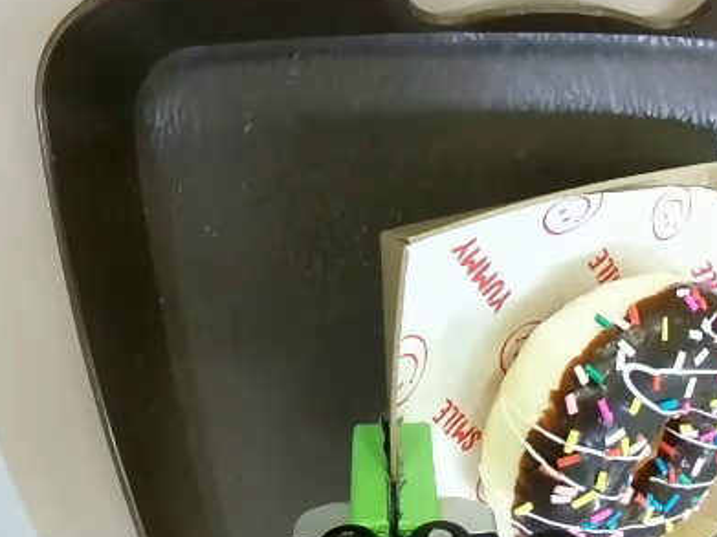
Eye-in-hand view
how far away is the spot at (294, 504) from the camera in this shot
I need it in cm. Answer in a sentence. The distance from the camera to the spot at (294, 504) is 23.9 cm.
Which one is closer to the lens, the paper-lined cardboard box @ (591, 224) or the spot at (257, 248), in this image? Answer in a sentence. Comparing the paper-lined cardboard box @ (591, 224) with the spot at (257, 248), the nearer to the camera is the paper-lined cardboard box @ (591, 224).
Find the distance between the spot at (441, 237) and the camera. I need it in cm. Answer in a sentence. Measured from the camera, the spot at (441, 237) is 13.7 cm away.
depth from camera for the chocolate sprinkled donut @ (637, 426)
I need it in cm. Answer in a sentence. In this image, the depth of the chocolate sprinkled donut @ (637, 426) is roughly 15.4 cm.
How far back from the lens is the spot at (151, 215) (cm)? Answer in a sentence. The spot at (151, 215) lies at roughly 19.9 cm from the camera.
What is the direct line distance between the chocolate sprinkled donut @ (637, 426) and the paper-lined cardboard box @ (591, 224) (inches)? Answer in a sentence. From the chocolate sprinkled donut @ (637, 426) to the paper-lined cardboard box @ (591, 224) it is 2.1 in.
